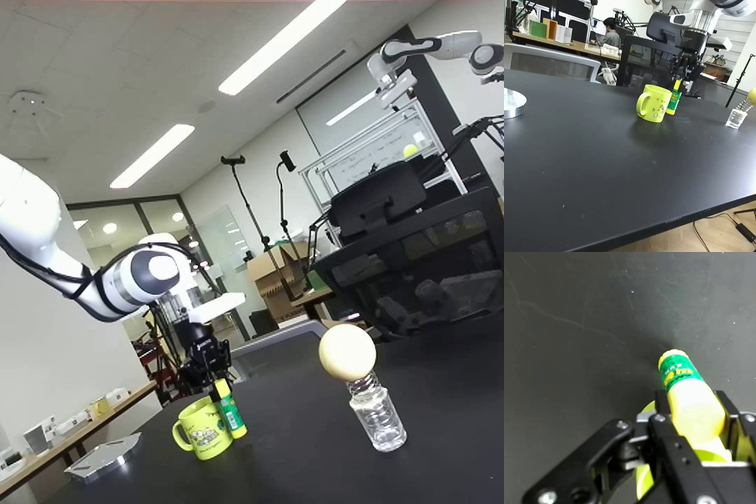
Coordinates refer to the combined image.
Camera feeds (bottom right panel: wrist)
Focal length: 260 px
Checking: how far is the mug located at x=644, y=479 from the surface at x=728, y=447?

About 3 in.

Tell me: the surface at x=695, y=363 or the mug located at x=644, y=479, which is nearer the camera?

The mug located at x=644, y=479 is nearer the lens.

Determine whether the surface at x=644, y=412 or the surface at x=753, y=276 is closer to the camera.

The surface at x=644, y=412 sits closer.

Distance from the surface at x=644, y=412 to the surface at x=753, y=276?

It comes to 7 in.

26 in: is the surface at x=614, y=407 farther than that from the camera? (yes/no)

No.

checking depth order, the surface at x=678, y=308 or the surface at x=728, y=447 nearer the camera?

Closer: the surface at x=728, y=447

